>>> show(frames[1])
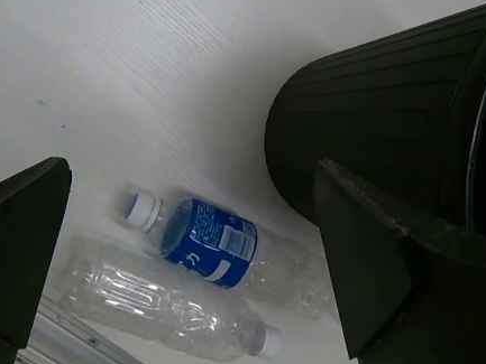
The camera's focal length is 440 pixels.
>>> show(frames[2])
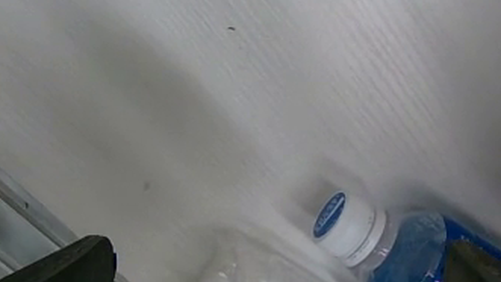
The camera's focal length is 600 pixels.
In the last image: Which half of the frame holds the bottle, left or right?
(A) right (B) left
A
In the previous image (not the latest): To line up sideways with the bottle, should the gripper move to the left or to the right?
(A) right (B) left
B
